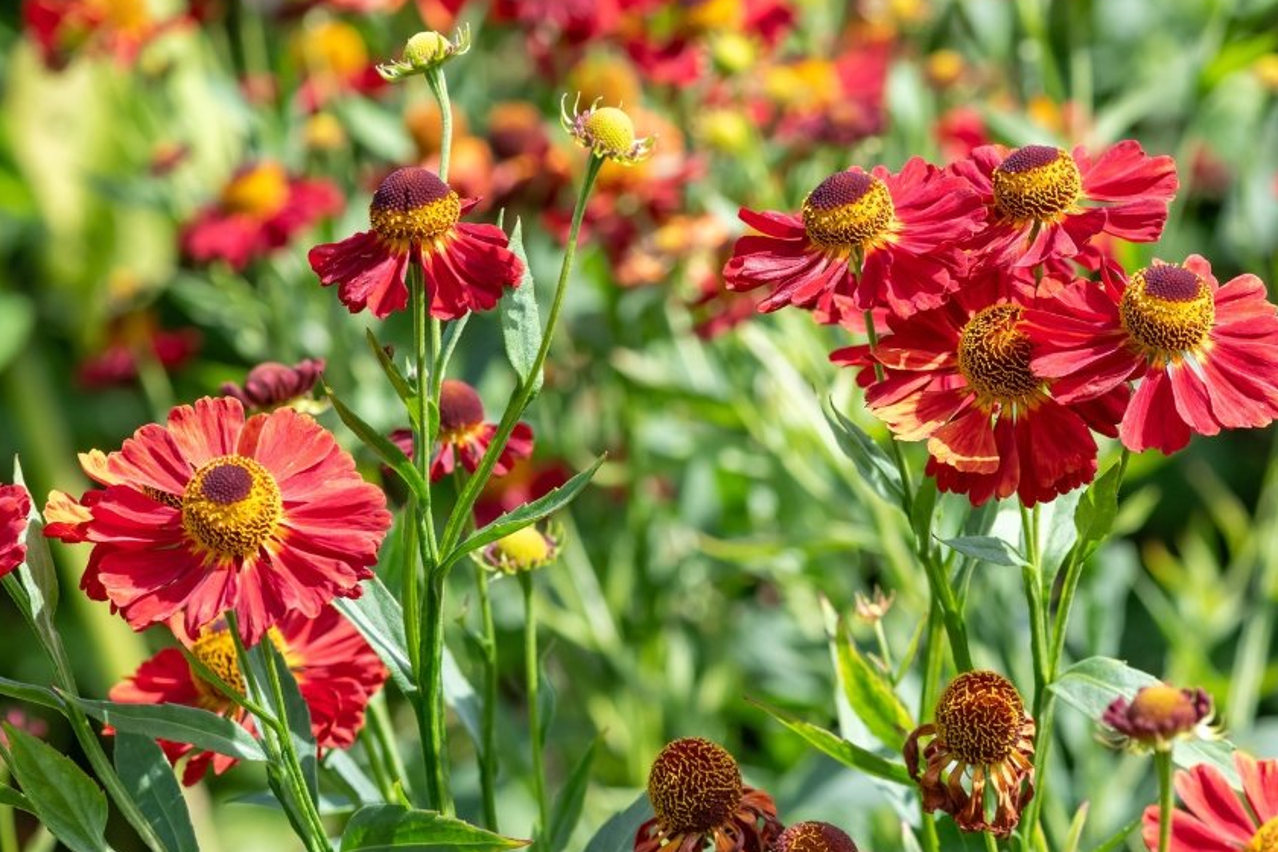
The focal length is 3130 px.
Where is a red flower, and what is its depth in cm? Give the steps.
Location: (224, 519)
Edges: (49, 527), (385, 511)
Size in pixels = √((385 − 49)² + (527 − 511)²) = 336 px
Physical size ≈ 5.2 cm
Distance = focal length × physical size / size in pixels = 3130 × 5.2 / 336 = 48.4 cm
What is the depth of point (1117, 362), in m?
0.492
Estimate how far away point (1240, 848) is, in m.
0.479
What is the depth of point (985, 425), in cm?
49.2
